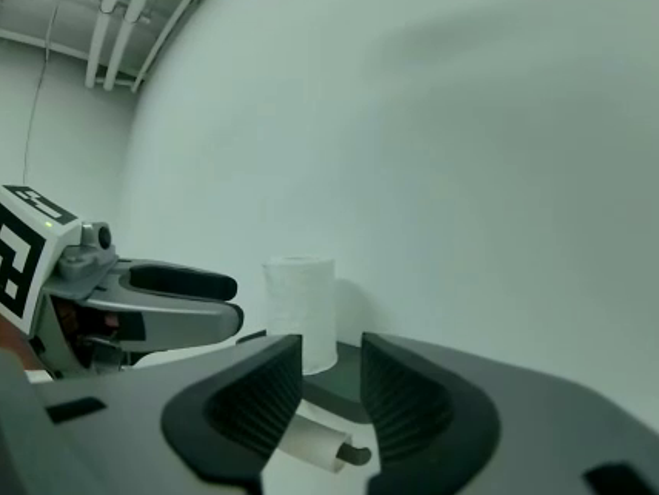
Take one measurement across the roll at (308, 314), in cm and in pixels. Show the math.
Real size ≈ 5.9 cm
Edge pixels: (270, 316), (336, 314)
Size in the image = √((336 - 270)² + (316 - 314)²) = 66 px
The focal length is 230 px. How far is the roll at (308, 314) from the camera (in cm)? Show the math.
Depth = focal length · real size / size in the image = 230 · 5.9 / 66 = 20.6 cm
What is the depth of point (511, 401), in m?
0.044
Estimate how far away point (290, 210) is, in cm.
30.9
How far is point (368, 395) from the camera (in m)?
0.099
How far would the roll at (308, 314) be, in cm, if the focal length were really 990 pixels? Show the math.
Depth = focal length · real size / size in the image = 990 · 5.9 / 66 = 88.5 cm
